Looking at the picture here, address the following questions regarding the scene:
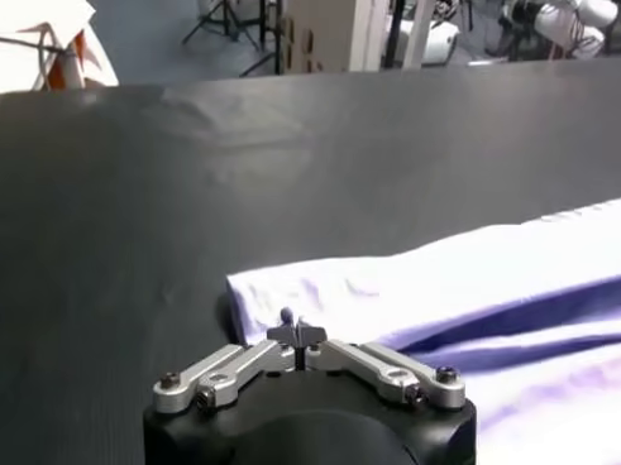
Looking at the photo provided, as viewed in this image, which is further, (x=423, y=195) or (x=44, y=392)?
(x=423, y=195)

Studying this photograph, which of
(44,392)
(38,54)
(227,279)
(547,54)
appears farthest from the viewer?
(547,54)

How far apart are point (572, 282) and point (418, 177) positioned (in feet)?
0.550

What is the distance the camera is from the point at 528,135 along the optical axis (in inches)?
20.17

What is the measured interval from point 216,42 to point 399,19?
1441 millimetres

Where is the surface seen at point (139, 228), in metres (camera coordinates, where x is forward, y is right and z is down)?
(0.338, -0.143, -0.004)

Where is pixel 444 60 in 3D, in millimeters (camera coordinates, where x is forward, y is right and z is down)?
(2960, 925, -1199)

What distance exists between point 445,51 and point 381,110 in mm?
2744

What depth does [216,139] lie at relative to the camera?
453mm

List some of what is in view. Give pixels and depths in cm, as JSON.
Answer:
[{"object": "T-shirt", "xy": [481, 291], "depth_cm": 29.4}]

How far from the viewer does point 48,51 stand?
640 millimetres

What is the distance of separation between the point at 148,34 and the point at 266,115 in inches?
127.46

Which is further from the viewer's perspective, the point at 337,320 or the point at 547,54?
the point at 547,54

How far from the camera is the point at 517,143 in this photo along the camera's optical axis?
19.56 inches

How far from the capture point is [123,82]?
2.483 metres

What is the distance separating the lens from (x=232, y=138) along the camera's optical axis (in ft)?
1.501

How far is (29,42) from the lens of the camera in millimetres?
651

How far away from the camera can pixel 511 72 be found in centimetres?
66.9
